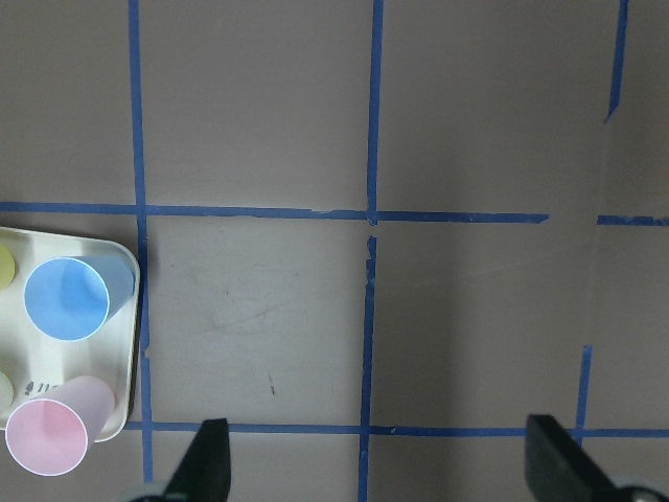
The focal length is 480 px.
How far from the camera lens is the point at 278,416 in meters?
0.537

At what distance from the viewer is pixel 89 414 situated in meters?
0.464

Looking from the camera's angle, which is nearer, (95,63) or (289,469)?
(95,63)

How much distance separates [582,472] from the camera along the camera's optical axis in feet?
0.371

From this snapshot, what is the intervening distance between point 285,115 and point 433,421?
0.367 m

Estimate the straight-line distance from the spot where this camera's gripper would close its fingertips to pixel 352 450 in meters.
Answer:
0.417

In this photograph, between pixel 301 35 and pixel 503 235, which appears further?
pixel 503 235

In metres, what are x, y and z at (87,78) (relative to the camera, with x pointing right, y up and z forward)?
(-0.250, 0.174, 0.483)

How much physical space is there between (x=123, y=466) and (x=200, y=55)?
1.484 feet

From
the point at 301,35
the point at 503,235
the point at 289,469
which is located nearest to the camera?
the point at 301,35

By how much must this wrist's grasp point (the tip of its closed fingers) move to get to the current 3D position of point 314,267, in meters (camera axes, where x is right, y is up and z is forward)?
(-0.037, 0.042, 0.353)

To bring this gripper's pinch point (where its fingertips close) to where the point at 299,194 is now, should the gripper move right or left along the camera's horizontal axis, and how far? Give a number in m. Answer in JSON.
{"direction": "left", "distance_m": 0.052}

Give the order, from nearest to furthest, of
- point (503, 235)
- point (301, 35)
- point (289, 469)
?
point (301, 35) < point (503, 235) < point (289, 469)

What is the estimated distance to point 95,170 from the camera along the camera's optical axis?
496 millimetres

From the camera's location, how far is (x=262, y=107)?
489 mm

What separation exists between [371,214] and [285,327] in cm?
15.2

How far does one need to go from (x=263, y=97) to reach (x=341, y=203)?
13.1cm

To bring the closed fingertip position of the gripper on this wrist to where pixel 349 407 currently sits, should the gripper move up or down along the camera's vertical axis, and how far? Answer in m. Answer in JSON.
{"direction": "down", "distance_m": 0.113}

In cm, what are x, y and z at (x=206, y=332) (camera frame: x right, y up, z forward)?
(-14.1, -8.5, 52.2)

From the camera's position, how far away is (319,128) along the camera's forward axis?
0.493m

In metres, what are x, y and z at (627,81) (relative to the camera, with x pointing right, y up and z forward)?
(0.294, 0.174, 0.489)

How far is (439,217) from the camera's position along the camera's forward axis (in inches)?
19.95

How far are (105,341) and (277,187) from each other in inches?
9.77

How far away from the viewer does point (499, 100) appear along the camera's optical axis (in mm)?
491

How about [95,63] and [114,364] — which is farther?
[114,364]

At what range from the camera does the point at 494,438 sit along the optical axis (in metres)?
0.544

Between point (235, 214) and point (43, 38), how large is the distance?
25.5 centimetres
